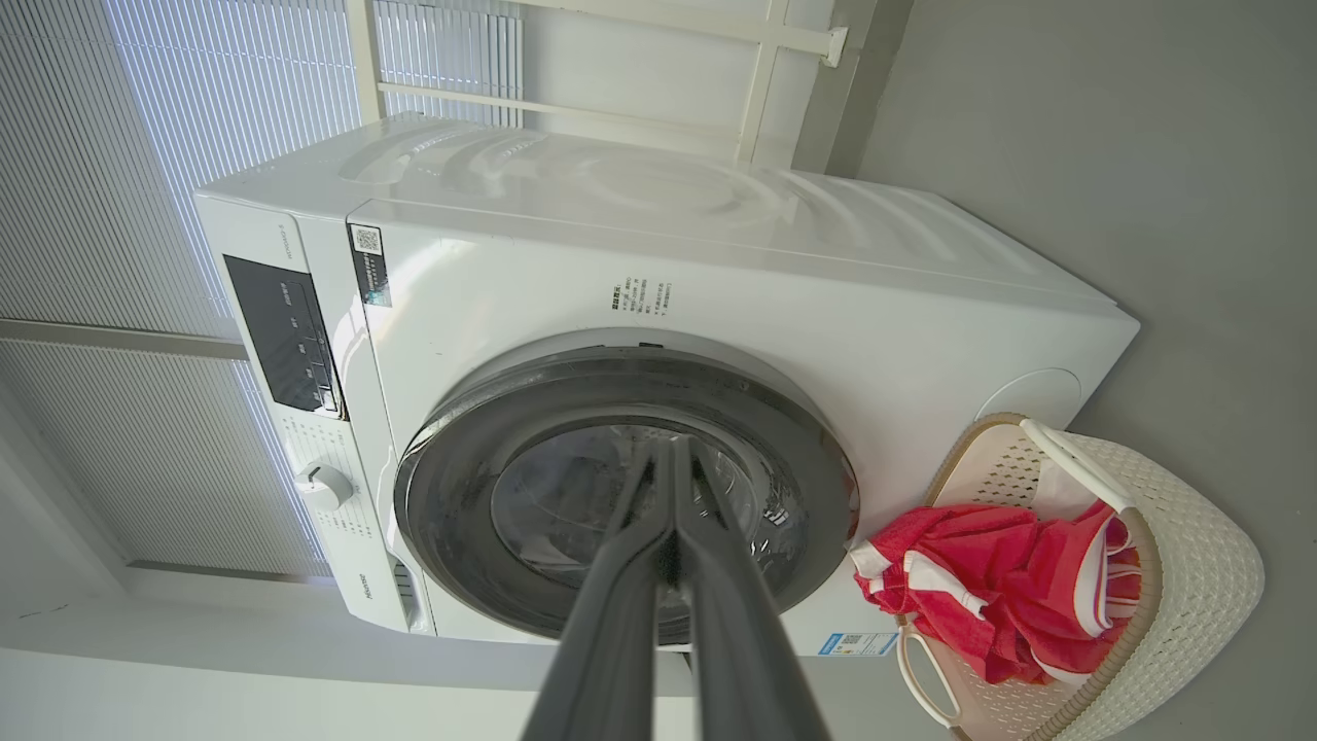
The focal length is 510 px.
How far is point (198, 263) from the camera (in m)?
1.346
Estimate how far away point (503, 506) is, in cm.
55.4
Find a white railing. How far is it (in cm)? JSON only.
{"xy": [766, 29], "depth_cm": 100.5}
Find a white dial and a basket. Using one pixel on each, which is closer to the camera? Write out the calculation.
White dial: pixel (322, 485), depth ≈ 53.0 cm
Basket: pixel (1200, 562), depth ≈ 31.4 cm
Depths: 31.4 < 53.0
Closer: basket
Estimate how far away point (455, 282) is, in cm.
40.5
